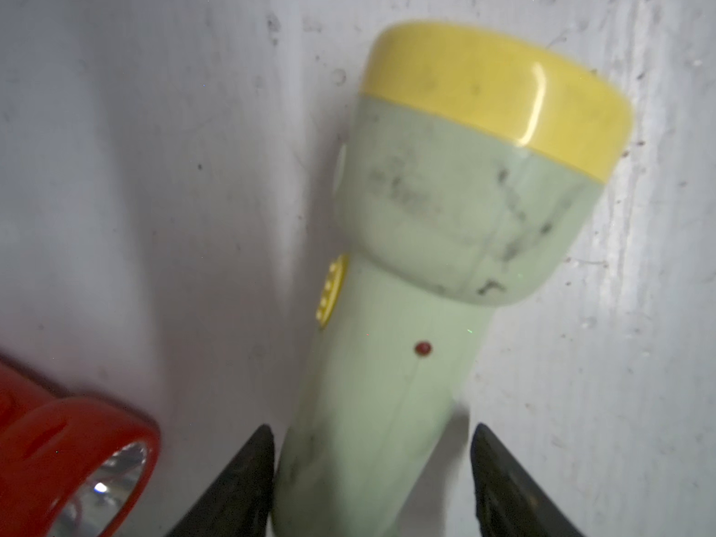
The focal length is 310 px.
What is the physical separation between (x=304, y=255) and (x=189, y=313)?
0.049 m

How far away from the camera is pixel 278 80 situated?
86 mm

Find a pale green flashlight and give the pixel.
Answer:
[433,221]

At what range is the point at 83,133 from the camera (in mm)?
103

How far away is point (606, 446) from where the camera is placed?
3.65 inches

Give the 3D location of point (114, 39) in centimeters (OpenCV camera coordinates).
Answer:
(-7.2, -6.3, 9.3)

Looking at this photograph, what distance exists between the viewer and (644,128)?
0.071 meters

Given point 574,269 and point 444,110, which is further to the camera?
point 574,269

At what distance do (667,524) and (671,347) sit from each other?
5.9 centimetres

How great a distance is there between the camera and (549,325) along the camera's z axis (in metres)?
0.087

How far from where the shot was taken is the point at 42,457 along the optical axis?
9.5 centimetres

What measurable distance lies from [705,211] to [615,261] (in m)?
0.022

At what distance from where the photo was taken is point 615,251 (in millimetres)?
79

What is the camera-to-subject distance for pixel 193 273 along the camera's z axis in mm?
108

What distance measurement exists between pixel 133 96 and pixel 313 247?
0.070 m

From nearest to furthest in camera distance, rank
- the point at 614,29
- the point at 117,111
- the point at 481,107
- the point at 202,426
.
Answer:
1. the point at 481,107
2. the point at 614,29
3. the point at 117,111
4. the point at 202,426

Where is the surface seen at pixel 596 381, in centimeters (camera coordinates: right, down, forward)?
(7.0, 3.1, 8.8)

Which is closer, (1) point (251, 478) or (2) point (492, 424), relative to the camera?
(1) point (251, 478)
